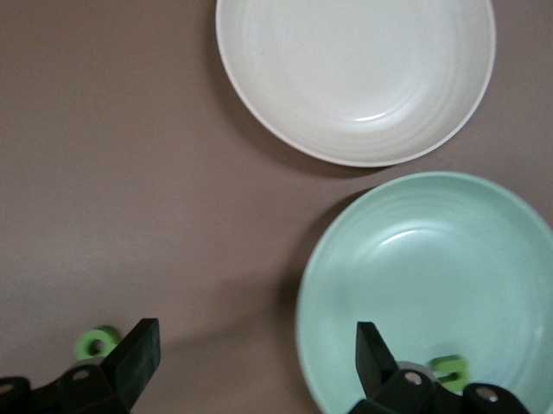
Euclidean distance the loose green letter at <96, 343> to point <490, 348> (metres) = 0.28
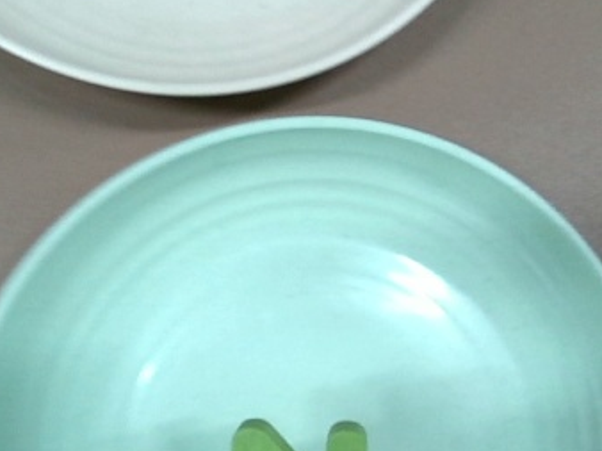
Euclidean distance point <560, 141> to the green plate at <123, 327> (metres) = 0.15
